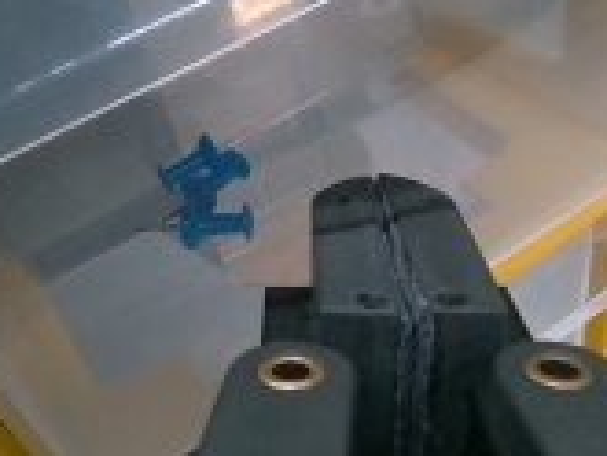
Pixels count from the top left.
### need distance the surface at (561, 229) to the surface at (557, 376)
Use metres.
Around 0.073 m.

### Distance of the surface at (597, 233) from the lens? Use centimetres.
Around 15.8 cm.

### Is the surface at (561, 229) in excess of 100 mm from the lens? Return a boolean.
True

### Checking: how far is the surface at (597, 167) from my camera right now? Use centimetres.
Around 15.1 cm.

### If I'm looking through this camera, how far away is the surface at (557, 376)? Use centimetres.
Around 7.6 cm.

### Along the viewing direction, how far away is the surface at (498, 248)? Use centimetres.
Around 13.4 cm.

